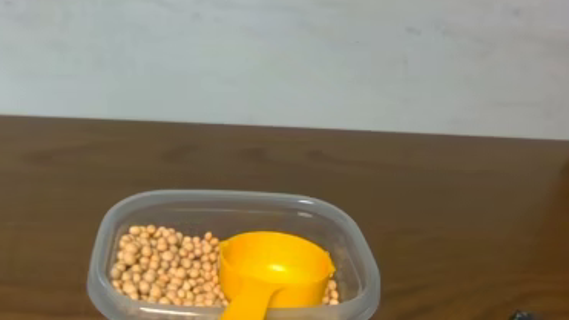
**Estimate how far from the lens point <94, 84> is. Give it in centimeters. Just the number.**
57.1

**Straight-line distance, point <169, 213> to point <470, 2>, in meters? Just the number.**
0.477

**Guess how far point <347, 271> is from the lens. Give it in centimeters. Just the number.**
30.1

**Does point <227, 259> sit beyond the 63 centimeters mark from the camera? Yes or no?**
No.

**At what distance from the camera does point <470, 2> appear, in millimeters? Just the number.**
624

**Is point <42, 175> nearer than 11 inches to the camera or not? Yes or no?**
No.

